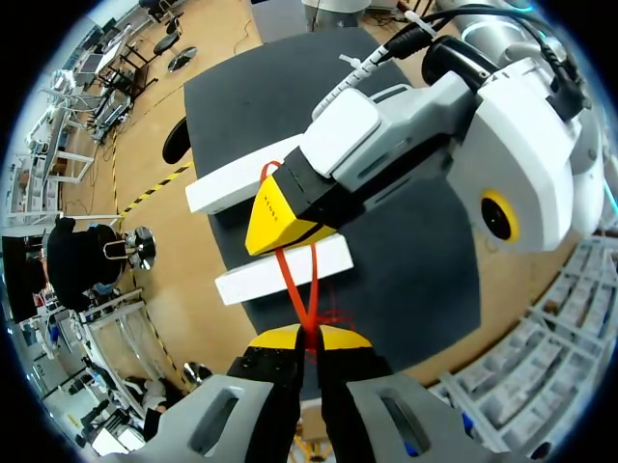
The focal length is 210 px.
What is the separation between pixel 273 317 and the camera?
1.656 ft

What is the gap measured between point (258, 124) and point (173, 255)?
1.31 metres

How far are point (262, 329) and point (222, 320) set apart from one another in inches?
40.97

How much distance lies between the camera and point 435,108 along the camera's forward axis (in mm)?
61

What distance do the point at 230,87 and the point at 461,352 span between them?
236.1 centimetres

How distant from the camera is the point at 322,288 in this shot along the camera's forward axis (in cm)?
49.9

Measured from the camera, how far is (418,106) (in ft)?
0.20

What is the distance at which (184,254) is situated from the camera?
4.247 ft

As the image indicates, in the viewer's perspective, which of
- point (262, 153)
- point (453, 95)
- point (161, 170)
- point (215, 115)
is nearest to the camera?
point (453, 95)

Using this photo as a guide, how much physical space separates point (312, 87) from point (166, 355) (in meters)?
2.33

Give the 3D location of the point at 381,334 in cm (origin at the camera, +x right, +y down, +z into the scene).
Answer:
(19.0, 26.7, 50.6)

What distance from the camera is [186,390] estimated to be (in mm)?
1407

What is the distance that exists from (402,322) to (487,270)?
4.640 feet

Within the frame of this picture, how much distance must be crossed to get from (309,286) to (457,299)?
0.45 meters

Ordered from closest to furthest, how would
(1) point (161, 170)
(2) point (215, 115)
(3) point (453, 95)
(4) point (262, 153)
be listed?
(3) point (453, 95) → (4) point (262, 153) → (2) point (215, 115) → (1) point (161, 170)

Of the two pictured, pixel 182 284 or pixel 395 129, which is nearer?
pixel 395 129

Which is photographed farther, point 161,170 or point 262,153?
point 161,170

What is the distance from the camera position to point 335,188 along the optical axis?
7.6cm

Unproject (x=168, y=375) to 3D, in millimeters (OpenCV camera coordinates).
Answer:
(-1563, 1477, 1402)

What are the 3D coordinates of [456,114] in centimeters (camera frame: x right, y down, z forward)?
(6.5, -5.6, 6.3)

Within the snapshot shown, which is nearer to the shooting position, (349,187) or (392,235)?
(349,187)

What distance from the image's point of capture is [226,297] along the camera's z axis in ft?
1.28

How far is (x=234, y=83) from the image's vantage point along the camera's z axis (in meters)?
0.46
